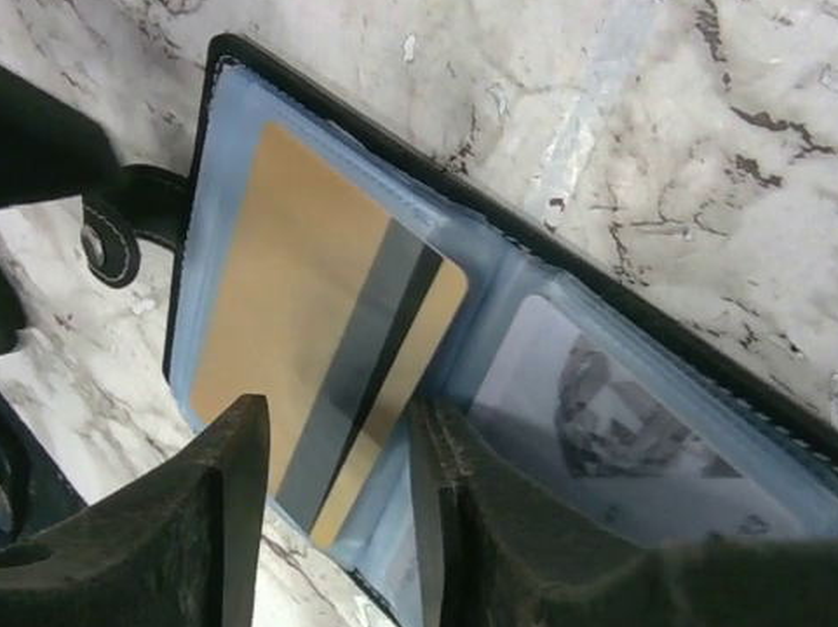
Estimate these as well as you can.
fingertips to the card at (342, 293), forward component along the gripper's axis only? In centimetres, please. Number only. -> 1.7
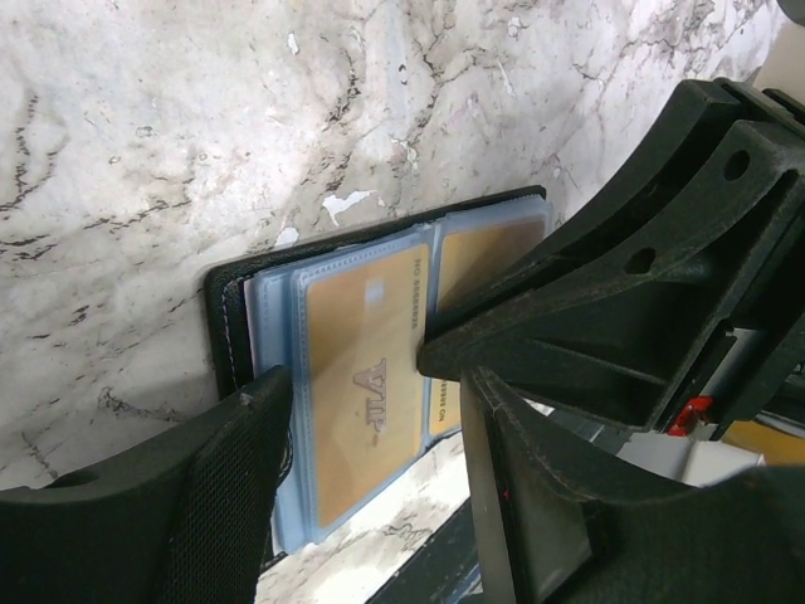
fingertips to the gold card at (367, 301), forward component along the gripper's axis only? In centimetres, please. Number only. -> 2.8
